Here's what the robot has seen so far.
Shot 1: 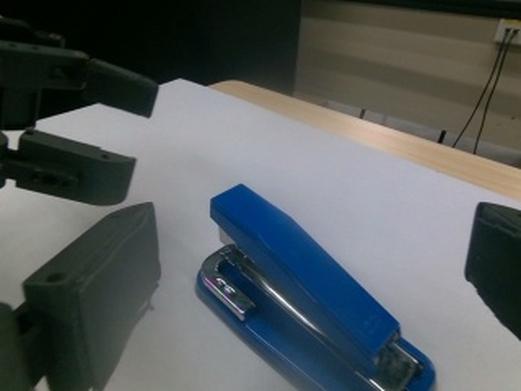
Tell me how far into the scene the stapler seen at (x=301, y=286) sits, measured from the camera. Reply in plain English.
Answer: I'd say 15.8 cm.
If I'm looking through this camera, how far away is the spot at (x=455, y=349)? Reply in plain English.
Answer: I'd estimate 17.7 cm.
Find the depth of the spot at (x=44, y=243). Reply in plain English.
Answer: The depth is 25.3 cm.
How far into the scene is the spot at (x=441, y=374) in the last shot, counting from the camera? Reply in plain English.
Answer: It's roughly 16.7 cm from the lens.
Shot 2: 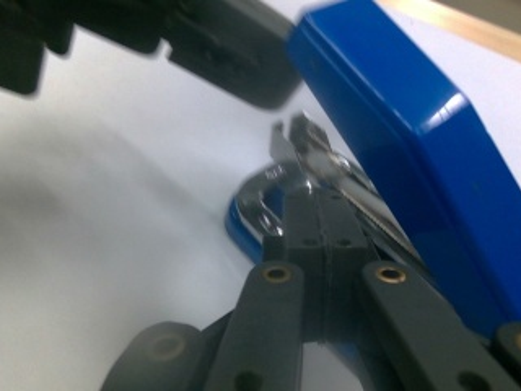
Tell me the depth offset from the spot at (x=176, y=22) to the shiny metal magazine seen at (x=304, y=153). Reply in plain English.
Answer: The shiny metal magazine seen at (x=304, y=153) is 3.0 cm farther back.
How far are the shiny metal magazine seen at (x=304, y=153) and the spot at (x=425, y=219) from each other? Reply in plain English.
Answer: They're about 4.9 cm apart.
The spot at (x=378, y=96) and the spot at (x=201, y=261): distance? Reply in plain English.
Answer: Close to 8.7 cm.
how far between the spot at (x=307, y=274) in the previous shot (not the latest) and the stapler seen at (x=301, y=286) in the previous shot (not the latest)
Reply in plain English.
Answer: Roughly 0.6 cm.
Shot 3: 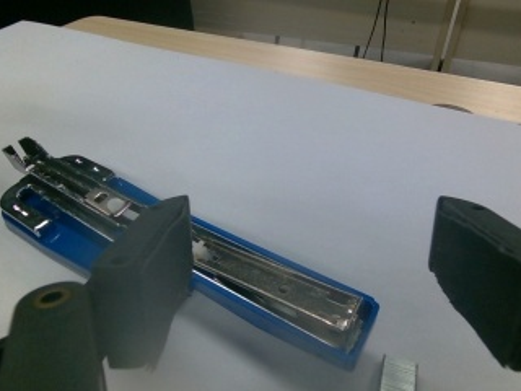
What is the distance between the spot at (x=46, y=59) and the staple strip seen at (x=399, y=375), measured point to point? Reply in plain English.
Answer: I'd say 43.9 cm.
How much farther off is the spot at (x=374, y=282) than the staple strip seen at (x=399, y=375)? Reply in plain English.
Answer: It's 3.1 cm deeper.
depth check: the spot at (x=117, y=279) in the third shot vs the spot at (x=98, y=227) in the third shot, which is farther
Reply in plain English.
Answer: The spot at (x=98, y=227) in the third shot is further.
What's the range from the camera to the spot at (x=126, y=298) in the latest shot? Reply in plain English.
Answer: 6.9 cm or so.
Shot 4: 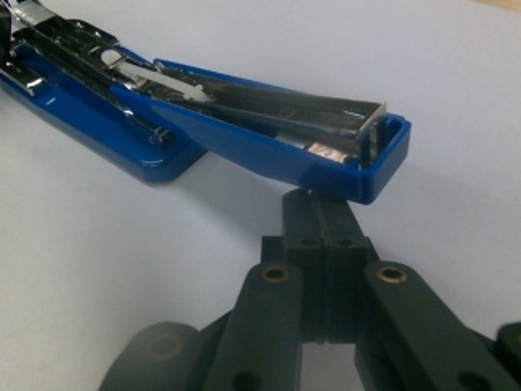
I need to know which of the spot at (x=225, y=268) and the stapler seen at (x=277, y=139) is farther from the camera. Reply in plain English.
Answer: The spot at (x=225, y=268) is the more distant one.
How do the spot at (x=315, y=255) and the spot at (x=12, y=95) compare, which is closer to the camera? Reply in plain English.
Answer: The spot at (x=315, y=255) sits closer.
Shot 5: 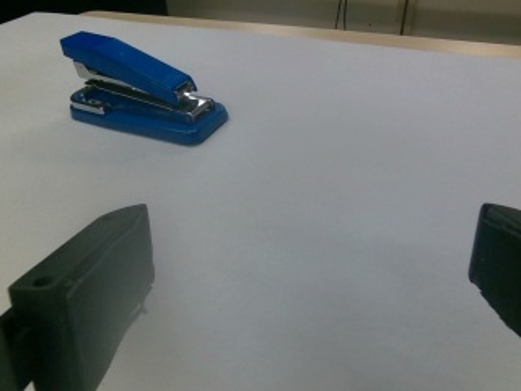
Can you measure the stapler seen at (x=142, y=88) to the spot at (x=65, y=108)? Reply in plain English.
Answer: Close to 10.3 cm.
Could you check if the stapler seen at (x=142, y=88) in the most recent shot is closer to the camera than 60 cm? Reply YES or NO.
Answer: YES
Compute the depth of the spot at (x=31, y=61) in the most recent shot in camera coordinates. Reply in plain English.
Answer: Depth: 41.5 cm.
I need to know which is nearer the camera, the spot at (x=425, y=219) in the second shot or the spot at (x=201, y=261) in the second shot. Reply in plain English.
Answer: Closer: the spot at (x=425, y=219) in the second shot
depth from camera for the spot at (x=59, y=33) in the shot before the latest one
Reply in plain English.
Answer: Around 17.1 cm.
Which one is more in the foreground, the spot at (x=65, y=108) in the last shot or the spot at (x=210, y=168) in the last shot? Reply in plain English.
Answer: The spot at (x=210, y=168) in the last shot, I think.
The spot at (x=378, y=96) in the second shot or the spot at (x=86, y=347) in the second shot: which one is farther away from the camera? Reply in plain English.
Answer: The spot at (x=86, y=347) in the second shot is further away.
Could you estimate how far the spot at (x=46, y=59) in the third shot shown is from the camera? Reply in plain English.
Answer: Roughly 39.1 cm.
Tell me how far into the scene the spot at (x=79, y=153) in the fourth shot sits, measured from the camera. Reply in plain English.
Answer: It's about 16.5 cm away.
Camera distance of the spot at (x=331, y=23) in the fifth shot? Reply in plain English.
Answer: The depth is 139.8 cm.
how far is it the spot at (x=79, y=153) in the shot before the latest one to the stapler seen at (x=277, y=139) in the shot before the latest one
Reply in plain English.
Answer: Roughly 11.5 cm in a straight line.
